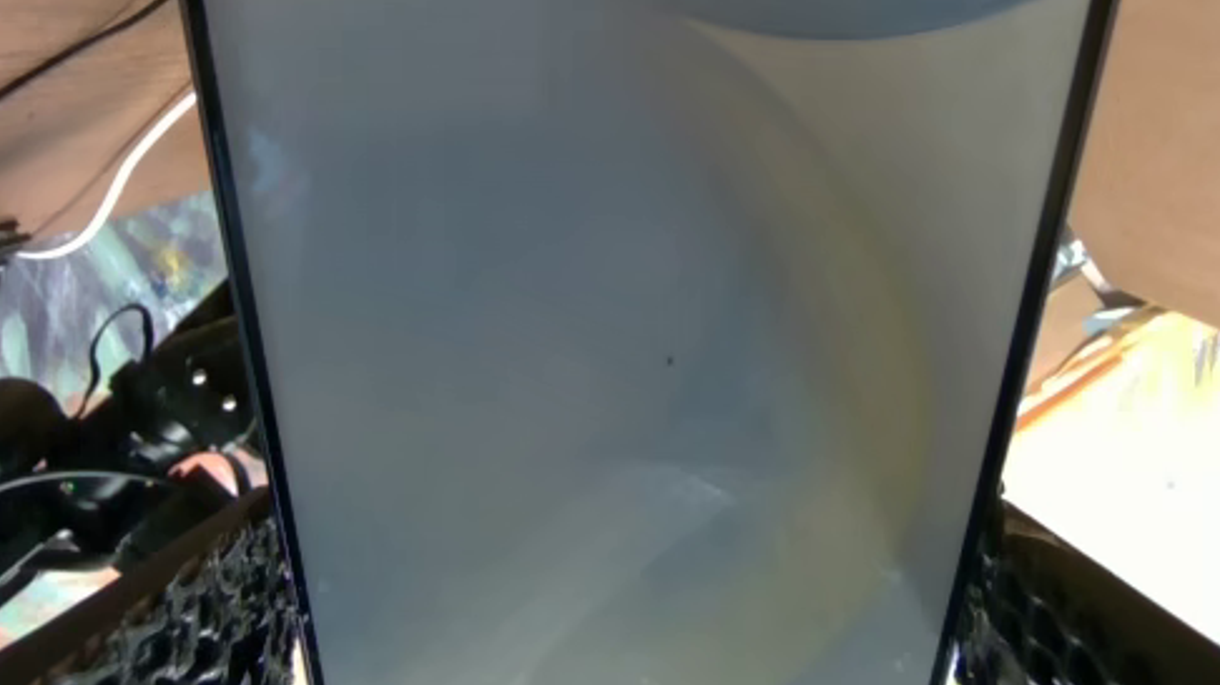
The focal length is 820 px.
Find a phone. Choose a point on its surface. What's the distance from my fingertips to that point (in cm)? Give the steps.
Where the fingertips would meet: pixel (634, 530), depth ~ 9.5 cm
Phone: pixel (648, 43), depth ~ 6.9 cm
Forward = object depth - fingertip depth = 6.9 - 9.5 = -2.6 cm
Right of the fingertips ~ 0.1 cm
Down from the fingertips ~ -5.0 cm
Distance = sqrt(forward**2 + right**2 + down**2) = sqrt((-2.6)**2 + 0.1**2 + (-5.0)**2) = 5.6 cm
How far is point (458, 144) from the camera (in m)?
0.072
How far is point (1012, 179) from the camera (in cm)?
7.1
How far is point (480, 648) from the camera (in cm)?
9.5
